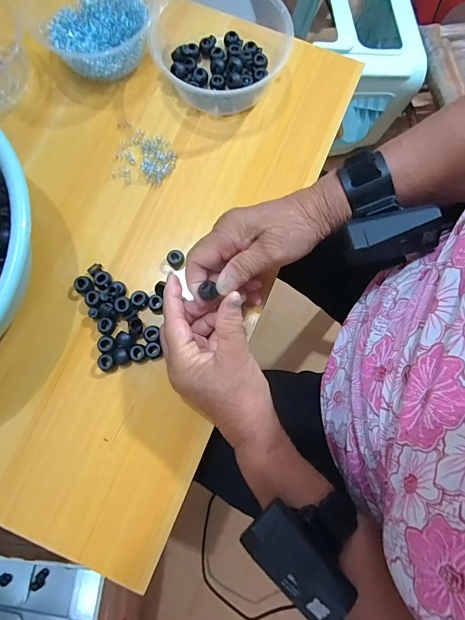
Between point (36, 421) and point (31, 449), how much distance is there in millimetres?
25

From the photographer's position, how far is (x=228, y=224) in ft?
1.004

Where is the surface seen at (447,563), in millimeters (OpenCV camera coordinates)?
(98, 116, 169)

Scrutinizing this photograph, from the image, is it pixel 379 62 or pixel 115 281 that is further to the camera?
pixel 379 62

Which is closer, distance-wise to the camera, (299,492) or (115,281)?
(299,492)

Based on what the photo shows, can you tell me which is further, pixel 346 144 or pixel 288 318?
pixel 346 144

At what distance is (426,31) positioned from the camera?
2.488 feet

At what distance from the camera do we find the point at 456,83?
0.745m

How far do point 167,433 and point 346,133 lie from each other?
908 millimetres

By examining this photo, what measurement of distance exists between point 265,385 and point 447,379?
13.5 centimetres

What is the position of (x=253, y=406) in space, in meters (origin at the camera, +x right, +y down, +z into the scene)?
(0.016, 0.076, 0.290)

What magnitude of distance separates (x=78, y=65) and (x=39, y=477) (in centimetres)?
41.8

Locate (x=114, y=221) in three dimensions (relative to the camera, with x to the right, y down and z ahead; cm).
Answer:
(-12.7, -9.5, 39.6)

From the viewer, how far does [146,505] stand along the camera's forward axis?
33.9 centimetres

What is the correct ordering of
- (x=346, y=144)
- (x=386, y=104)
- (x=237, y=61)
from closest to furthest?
(x=237, y=61)
(x=386, y=104)
(x=346, y=144)

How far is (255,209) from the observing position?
30.9 cm

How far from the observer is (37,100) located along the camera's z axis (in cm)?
41.7

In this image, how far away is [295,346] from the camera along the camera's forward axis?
2.843 feet

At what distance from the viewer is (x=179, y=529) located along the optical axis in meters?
0.791

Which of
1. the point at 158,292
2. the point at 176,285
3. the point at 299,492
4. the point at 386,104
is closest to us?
the point at 299,492

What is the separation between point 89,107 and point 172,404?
34.2 centimetres

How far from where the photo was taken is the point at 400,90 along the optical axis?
29.71 inches

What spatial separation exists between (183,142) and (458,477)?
1.280 feet
